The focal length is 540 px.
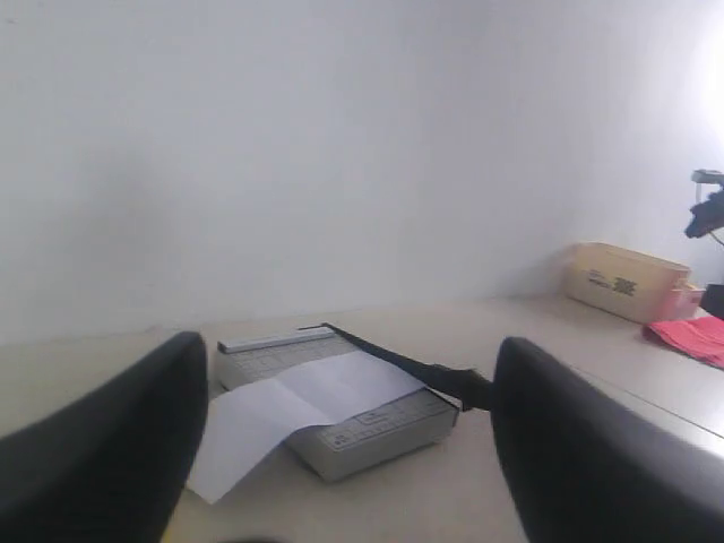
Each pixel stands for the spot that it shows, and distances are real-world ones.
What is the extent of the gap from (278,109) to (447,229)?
454 mm

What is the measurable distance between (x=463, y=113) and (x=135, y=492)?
961 mm

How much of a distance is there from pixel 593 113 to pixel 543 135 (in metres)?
0.181

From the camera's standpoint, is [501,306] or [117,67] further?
[501,306]

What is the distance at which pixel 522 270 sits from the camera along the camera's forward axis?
1.289m

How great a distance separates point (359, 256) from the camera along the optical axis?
3.077ft

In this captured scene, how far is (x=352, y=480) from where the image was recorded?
50.8 centimetres

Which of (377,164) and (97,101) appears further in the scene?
(377,164)

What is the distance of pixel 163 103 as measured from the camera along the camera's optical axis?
64.9 centimetres

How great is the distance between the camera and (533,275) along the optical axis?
4.363 ft

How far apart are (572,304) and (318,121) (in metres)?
0.853

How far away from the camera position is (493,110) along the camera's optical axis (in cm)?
102.5

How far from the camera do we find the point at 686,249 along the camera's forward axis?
1.940m

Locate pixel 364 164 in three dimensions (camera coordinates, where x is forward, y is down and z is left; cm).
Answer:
(87.4, -13.3, -1.8)

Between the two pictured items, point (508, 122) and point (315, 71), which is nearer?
point (315, 71)

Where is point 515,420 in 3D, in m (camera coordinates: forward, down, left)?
(0.108, 0.034, -0.032)

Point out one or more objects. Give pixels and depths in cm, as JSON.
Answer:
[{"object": "cardboard box", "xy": [625, 282], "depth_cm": 130.1}, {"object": "paper", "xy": [307, 401], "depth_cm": 55.7}, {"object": "red cloth", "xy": [690, 338], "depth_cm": 118.8}, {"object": "blade", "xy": [419, 368], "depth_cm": 65.7}]

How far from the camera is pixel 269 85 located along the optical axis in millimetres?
723
